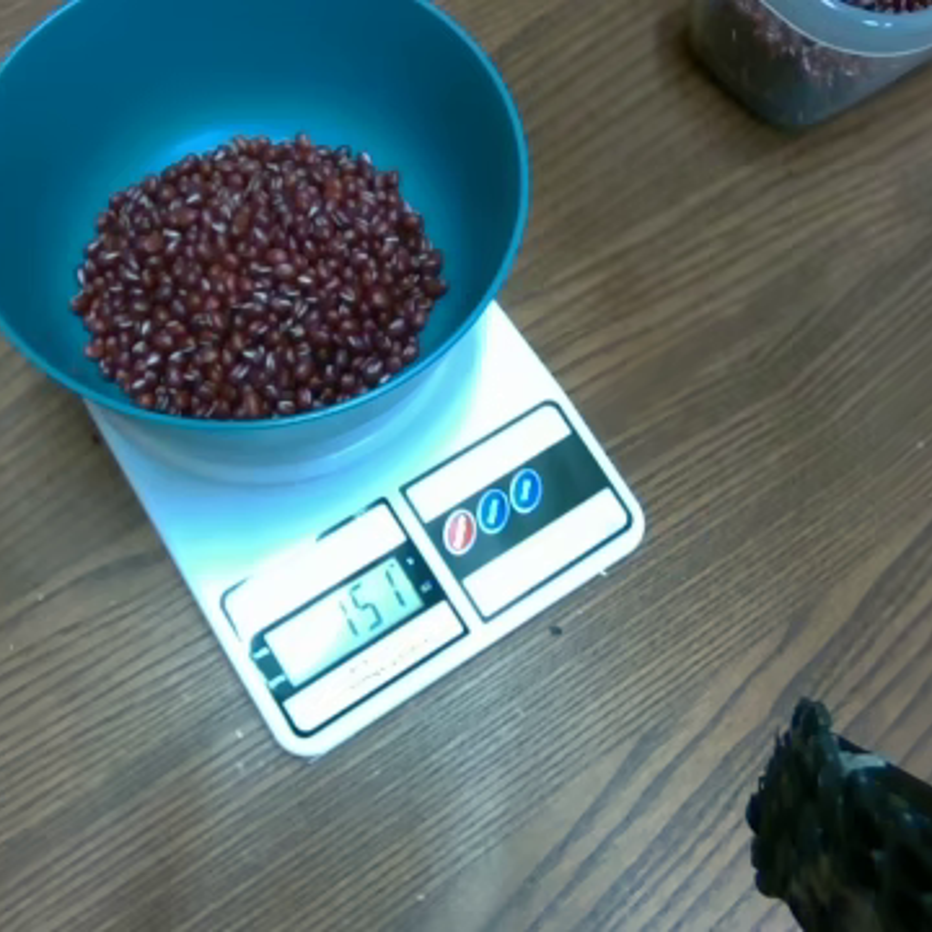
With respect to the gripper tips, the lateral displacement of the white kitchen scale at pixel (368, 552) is 0.004 m left.
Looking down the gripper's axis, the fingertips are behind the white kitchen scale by 0.180 m.
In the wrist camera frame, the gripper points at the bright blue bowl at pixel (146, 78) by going up.
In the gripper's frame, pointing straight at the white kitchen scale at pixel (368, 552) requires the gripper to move down.
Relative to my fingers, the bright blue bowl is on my left.
